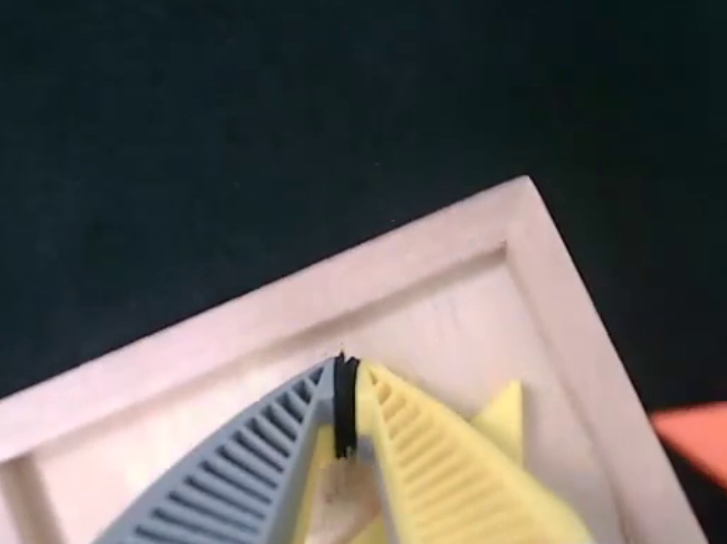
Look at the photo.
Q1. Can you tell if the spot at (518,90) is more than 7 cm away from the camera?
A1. yes

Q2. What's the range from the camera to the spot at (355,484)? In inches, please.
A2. Close to 4.7 in.

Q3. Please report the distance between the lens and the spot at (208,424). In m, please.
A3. Maybe 0.120 m.

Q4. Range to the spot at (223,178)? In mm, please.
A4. Roughly 127 mm from the viewpoint.

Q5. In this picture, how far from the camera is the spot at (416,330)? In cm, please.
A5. Roughly 12.3 cm from the viewpoint.

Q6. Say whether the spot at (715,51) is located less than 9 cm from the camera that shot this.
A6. no

